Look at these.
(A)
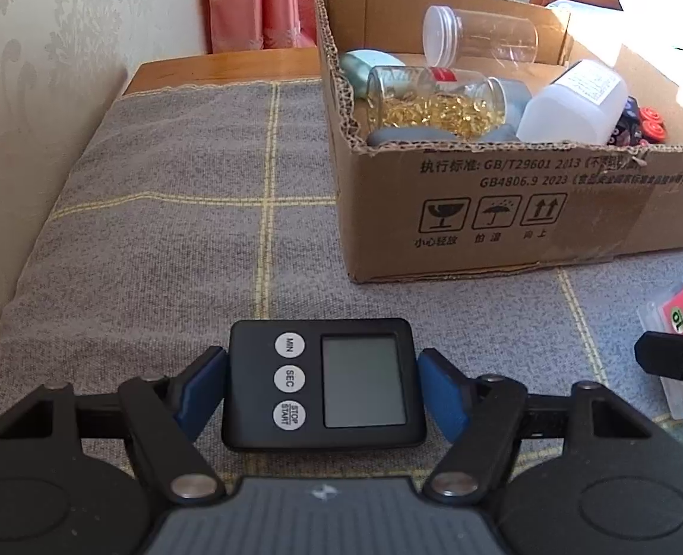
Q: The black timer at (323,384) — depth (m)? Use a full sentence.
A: The camera sees the black timer at (323,384) at a depth of 0.145 m.
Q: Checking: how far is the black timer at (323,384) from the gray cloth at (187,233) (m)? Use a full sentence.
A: The 3D distance between the black timer at (323,384) and the gray cloth at (187,233) comes to 0.122 m.
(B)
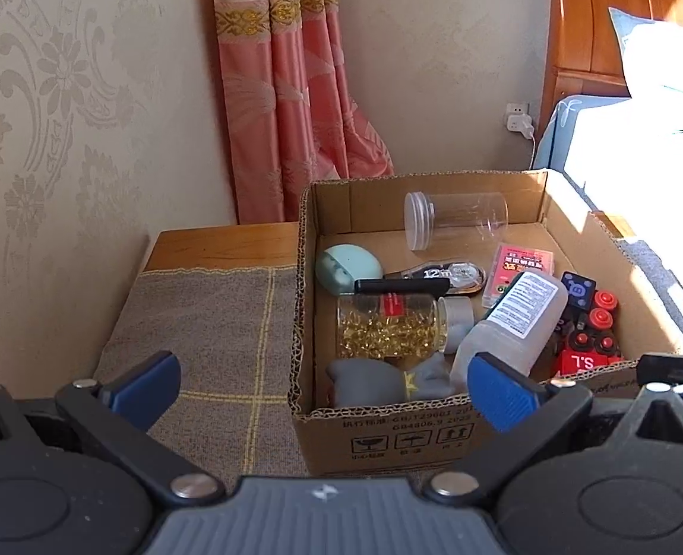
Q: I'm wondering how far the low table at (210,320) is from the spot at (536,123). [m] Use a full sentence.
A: distance from the spot at (536,123) to the low table at (210,320) is roughly 1.448 m
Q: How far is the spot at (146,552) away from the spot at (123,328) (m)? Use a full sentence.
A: Measured in 3D, the distance from the spot at (146,552) to the spot at (123,328) is 0.364 m.
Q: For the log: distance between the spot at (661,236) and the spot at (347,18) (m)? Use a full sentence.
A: The spot at (661,236) and the spot at (347,18) sit about 1.054 m from each other.
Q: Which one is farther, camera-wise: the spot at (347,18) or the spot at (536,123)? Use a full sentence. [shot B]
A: Comparing the spot at (536,123) and the spot at (347,18), the more distant object is the spot at (536,123).
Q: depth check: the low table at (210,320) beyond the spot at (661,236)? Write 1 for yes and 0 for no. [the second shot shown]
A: 0
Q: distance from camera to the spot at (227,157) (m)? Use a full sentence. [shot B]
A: The picture puts the spot at (227,157) at a depth of 0.892 m.
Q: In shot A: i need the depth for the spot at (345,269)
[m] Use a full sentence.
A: The camera's distance to the spot at (345,269) comes out to 0.211 m.
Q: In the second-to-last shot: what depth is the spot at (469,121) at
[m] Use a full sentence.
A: The picture puts the spot at (469,121) at a depth of 0.222 m.
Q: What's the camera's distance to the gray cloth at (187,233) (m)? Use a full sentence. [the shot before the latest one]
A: The distance from the camera to the gray cloth at (187,233) is 0.222 m.
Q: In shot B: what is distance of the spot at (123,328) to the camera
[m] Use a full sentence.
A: Relative to the camera, the spot at (123,328) sits at a depth of 0.365 m.
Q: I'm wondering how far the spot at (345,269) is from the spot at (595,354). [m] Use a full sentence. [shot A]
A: The spot at (345,269) lies at a distance from the spot at (595,354) of about 0.131 m.
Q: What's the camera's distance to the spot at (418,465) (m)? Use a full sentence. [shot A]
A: The distance from the camera to the spot at (418,465) is 0.158 m.
